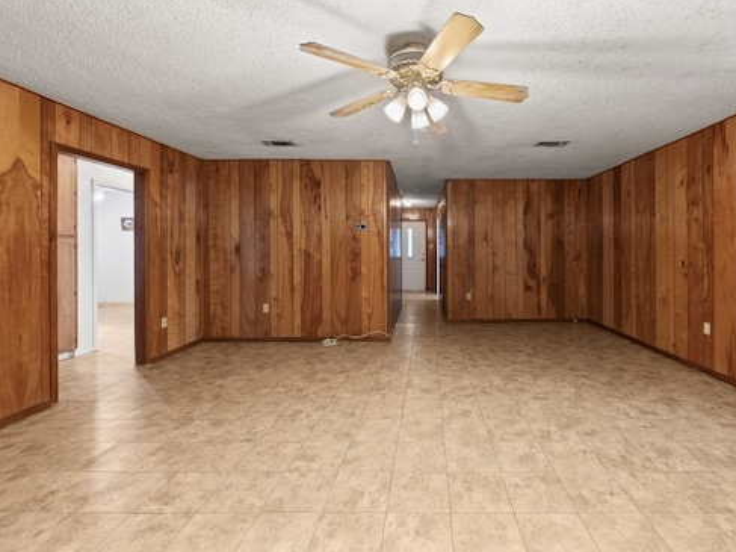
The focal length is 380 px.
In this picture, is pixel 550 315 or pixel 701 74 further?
pixel 550 315

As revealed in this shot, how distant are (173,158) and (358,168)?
221 centimetres

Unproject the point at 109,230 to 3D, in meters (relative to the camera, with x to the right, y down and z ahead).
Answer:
(-5.97, -1.11, 9.57)

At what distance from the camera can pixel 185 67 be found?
2.54 m

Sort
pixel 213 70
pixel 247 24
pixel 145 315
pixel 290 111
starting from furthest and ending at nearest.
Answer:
pixel 145 315
pixel 290 111
pixel 213 70
pixel 247 24

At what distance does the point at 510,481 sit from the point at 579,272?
521cm

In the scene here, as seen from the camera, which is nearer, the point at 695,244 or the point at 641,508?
the point at 641,508

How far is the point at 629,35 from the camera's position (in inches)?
73.1

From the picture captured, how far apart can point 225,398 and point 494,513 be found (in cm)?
238

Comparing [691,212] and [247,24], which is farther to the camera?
[691,212]

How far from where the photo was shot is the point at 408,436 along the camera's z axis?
2500mm

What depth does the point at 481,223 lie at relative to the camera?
634 centimetres

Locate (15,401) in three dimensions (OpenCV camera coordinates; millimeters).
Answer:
(-2487, 884, 3065)

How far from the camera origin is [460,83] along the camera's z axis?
202 centimetres

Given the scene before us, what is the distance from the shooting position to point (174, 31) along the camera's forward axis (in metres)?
2.11

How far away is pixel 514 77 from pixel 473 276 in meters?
4.29

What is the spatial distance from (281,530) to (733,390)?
3687mm

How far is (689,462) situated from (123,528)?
289 centimetres

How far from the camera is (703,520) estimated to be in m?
1.56

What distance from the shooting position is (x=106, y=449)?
2569mm

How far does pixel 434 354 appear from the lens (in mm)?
4475

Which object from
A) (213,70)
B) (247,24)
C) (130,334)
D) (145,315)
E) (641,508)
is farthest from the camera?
(130,334)

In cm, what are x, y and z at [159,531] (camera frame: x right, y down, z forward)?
(-88, 109, 180)
